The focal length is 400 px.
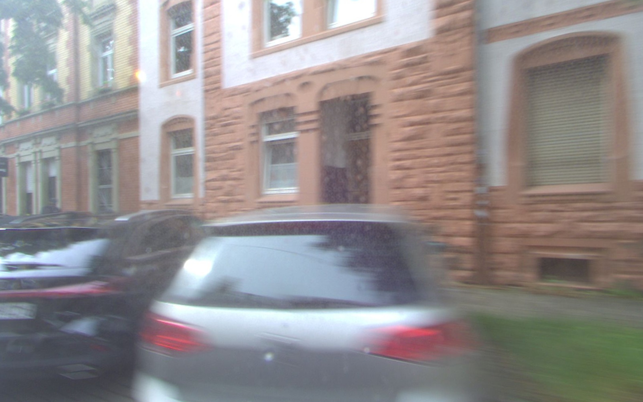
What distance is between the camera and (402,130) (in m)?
7.54

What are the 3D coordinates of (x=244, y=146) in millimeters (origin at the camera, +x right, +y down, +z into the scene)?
(-1910, -1282, 9805)

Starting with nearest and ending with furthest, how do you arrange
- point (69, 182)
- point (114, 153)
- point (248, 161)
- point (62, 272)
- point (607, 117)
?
point (62, 272)
point (607, 117)
point (248, 161)
point (114, 153)
point (69, 182)

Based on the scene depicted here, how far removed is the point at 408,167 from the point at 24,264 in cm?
599

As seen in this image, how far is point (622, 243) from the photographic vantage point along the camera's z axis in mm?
5832

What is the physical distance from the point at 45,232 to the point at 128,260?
69 centimetres

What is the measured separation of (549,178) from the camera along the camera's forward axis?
259 inches

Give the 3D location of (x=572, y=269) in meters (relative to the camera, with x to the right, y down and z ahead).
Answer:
(4.08, 1.06, 6.33)

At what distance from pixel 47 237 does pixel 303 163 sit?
581 cm

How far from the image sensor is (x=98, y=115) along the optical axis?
13.8m

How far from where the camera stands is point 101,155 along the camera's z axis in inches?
547

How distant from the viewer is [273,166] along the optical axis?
9822 millimetres

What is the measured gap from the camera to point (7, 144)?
57.8 ft

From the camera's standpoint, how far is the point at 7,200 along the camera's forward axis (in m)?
18.7

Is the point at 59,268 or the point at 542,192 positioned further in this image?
the point at 542,192

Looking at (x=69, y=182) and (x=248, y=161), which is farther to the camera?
(x=69, y=182)

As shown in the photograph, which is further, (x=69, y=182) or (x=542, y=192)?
(x=69, y=182)

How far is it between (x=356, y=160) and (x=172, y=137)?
227 inches

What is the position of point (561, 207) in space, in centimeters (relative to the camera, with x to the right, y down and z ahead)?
(386, 9, 629)

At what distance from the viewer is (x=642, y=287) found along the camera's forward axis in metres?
5.70

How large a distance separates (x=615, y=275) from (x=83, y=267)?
6.90 metres

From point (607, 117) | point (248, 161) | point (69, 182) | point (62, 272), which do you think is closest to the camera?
point (62, 272)

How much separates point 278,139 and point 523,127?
17.4ft
